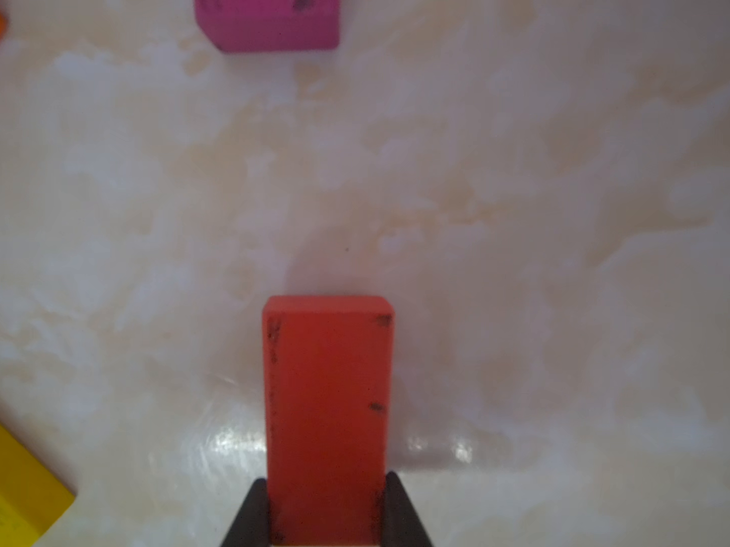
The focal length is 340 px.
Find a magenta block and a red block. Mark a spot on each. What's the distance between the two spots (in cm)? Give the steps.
Magenta block: at (247, 26), depth ≈ 7.0 cm
Red block: at (314, 458), depth ≈ 8.0 cm
Offset across the image ≈ 8.8 cm
Depth offset = 8.0 - 7.0 = 1.0 cm
Straight-line distance = sqrt(offset across the image^2 + depth offset^2) = sqrt(8.8^2 + 1.0^2) = 8.9 cm
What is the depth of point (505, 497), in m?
0.10
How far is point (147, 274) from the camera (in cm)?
9.6
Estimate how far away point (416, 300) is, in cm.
9.1
